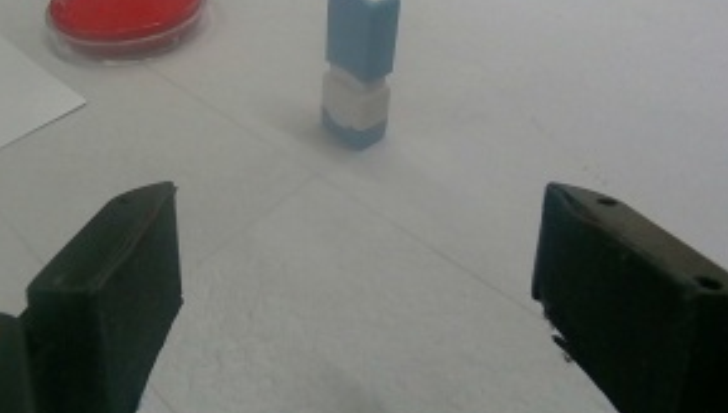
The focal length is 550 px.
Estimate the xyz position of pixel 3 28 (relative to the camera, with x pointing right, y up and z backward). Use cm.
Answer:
(-18.9, 9.3, -26.5)

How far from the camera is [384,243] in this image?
18.6 cm

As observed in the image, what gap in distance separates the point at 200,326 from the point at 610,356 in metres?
0.114

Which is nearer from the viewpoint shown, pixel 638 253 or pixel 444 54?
pixel 638 253

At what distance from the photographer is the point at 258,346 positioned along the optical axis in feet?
0.515

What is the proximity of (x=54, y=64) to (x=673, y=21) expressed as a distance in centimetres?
31.9

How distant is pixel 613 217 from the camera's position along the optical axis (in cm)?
8.6

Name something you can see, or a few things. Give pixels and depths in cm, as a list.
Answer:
- blue stamp [358, 64]: 19.2 cm

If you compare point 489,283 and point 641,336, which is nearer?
point 641,336

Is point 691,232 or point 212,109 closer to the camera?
point 691,232

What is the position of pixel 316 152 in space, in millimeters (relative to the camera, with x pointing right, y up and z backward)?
(-19, 21, -215)

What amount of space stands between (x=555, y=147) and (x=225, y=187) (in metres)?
0.132

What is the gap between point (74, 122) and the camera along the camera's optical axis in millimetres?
218

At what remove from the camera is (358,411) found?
14.7 cm

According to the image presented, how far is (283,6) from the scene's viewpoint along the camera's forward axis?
29.4 centimetres

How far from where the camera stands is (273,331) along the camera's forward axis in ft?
0.527

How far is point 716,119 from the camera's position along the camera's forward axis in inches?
9.77

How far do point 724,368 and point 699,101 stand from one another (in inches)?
8.73
